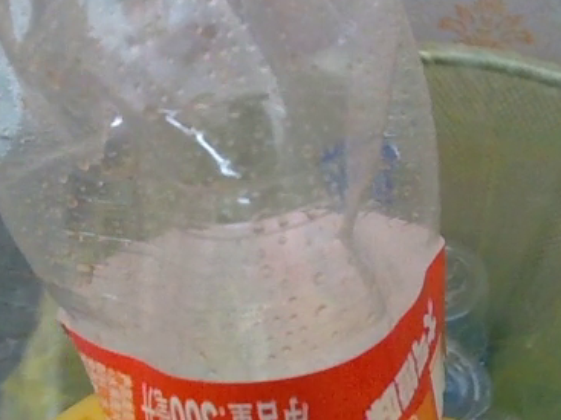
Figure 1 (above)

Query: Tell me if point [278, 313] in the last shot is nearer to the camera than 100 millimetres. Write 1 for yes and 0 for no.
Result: 1
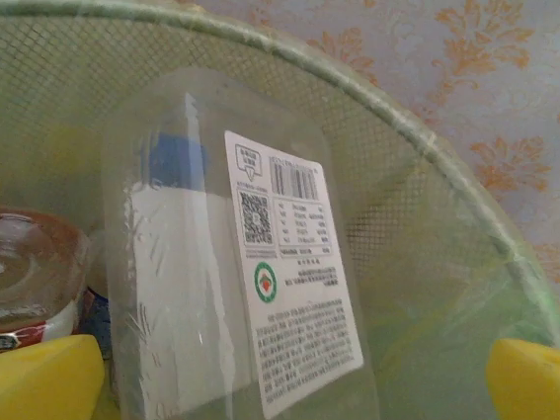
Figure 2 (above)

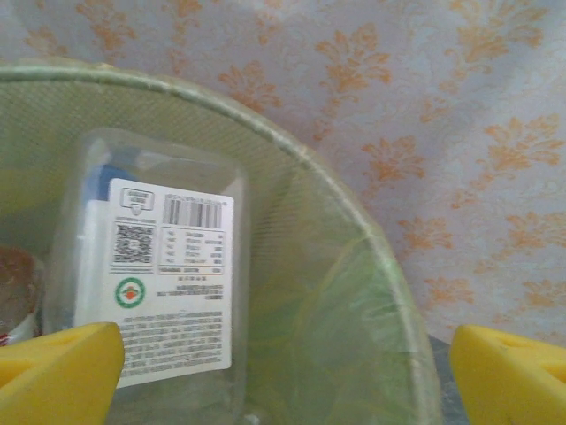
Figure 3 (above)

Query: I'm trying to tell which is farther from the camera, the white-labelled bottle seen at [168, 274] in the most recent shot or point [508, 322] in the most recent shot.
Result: Point [508, 322] in the most recent shot
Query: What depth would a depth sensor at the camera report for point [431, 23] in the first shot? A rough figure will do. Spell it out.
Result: Three hundred ninety-five millimetres
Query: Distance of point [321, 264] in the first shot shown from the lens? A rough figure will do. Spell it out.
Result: Sixty-five millimetres
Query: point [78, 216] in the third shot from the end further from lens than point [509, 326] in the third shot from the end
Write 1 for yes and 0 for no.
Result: 0
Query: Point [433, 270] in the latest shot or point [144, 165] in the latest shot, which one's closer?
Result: Point [144, 165] in the latest shot
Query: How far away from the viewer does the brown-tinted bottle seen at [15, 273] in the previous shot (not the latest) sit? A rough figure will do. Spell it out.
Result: One hundred sixty-three millimetres
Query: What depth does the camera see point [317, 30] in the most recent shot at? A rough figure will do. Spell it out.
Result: Two hundred fifty-two millimetres
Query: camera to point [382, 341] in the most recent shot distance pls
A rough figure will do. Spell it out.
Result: One hundred fifty-two millimetres
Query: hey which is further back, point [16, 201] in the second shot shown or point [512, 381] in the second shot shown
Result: Point [16, 201] in the second shot shown
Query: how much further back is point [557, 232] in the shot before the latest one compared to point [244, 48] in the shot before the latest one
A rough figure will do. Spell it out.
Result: Ninety-seven millimetres
